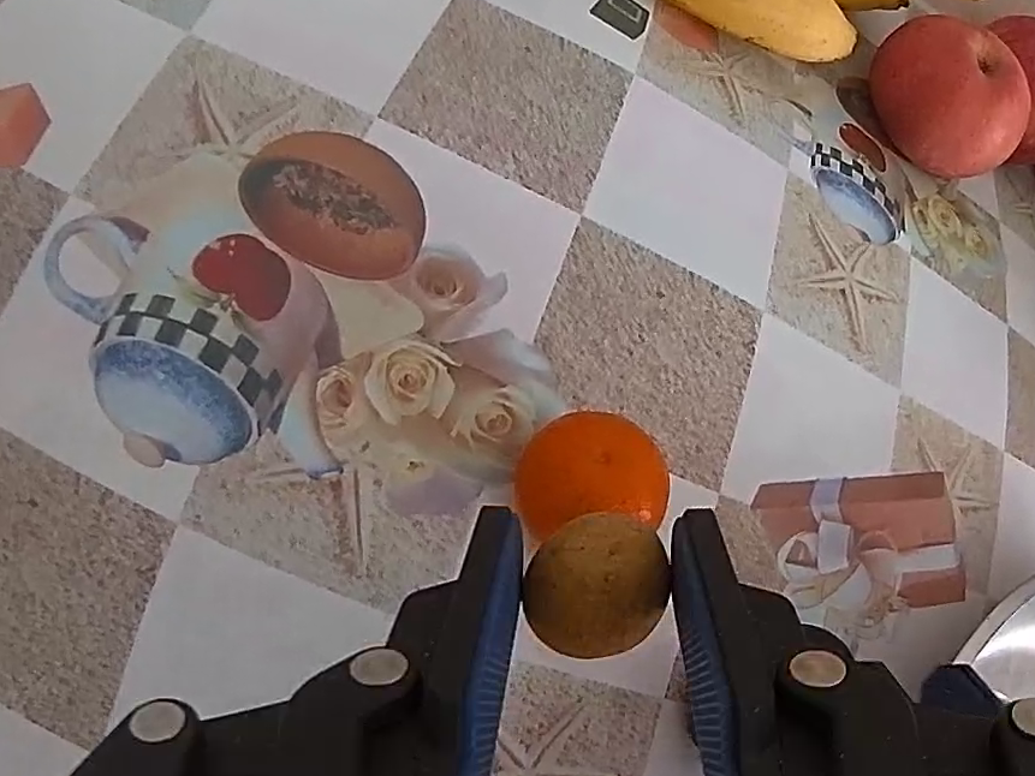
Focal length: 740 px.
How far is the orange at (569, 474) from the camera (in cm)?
17.0
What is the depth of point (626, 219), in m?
0.220
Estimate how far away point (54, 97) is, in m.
0.159
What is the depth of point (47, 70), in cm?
15.9
